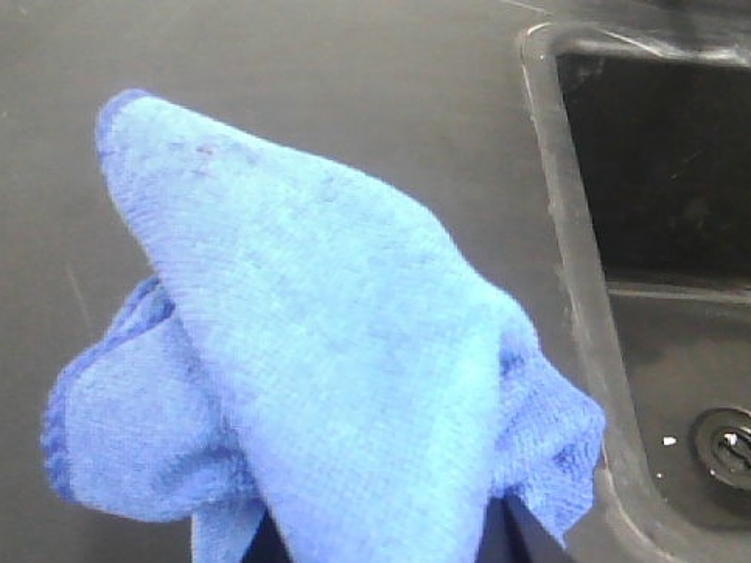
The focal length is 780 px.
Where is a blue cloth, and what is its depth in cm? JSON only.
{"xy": [317, 405], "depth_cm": 10.8}
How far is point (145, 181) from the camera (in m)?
0.130
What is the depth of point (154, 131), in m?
0.136
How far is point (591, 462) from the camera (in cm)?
13.2
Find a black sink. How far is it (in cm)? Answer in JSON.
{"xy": [737, 311], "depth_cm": 84.4}
